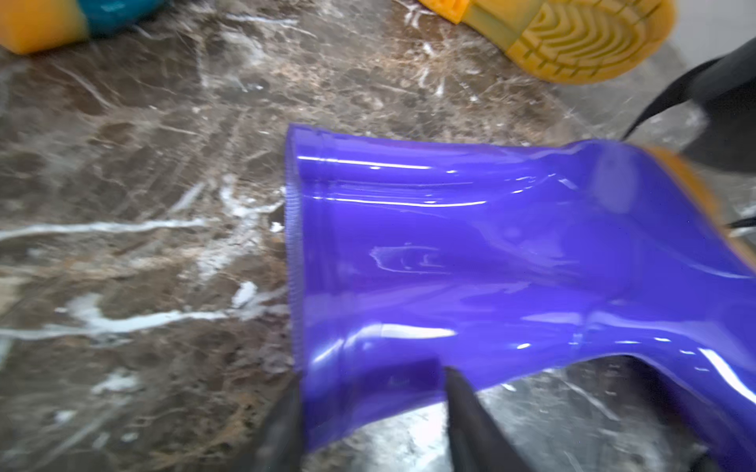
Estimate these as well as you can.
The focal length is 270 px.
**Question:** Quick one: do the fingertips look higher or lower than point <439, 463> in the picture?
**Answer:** In the picture, the fingertips appear higher than point <439, 463>.

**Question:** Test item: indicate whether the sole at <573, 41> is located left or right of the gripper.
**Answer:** For the sole at <573, 41>, it's right.

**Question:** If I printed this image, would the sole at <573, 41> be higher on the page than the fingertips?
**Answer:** Yes.

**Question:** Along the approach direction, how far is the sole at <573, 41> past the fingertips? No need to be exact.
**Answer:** About 23 cm, forward only.

